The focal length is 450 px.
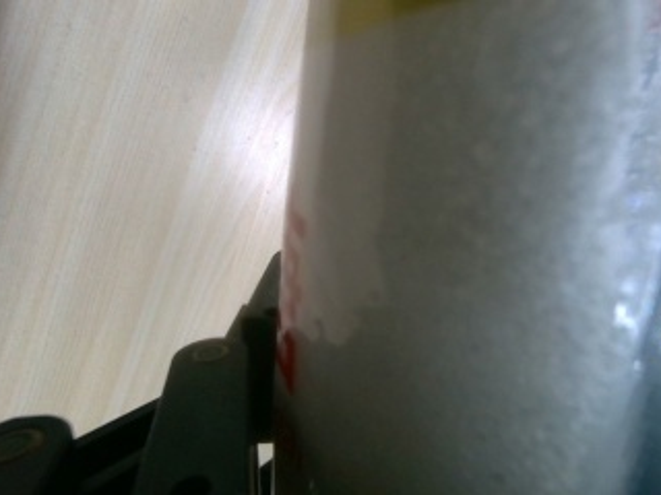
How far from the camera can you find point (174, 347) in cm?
27.3

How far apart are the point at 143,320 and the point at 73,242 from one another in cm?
6.8

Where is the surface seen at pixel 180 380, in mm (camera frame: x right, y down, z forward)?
(-24, 21, 73)

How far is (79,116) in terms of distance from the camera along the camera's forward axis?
0.170m

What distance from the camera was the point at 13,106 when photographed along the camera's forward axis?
0.151 metres

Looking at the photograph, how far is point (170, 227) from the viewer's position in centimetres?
23.2

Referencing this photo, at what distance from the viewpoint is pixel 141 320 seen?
9.42 inches

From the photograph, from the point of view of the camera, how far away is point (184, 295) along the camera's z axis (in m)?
0.263

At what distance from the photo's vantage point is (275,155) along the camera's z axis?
0.292m

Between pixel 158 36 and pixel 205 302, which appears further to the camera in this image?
pixel 205 302

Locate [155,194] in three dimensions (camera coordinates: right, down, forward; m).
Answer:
(-0.081, -0.025, 0.216)

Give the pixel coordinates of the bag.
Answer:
[482, 256]

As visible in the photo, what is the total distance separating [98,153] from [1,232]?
44 millimetres

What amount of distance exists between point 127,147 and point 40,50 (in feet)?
0.157

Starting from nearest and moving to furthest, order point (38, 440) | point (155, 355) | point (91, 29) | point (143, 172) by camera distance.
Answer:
point (38, 440)
point (91, 29)
point (143, 172)
point (155, 355)

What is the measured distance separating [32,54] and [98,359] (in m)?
0.139

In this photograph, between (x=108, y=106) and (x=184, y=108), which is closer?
(x=108, y=106)

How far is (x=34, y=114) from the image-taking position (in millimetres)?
157
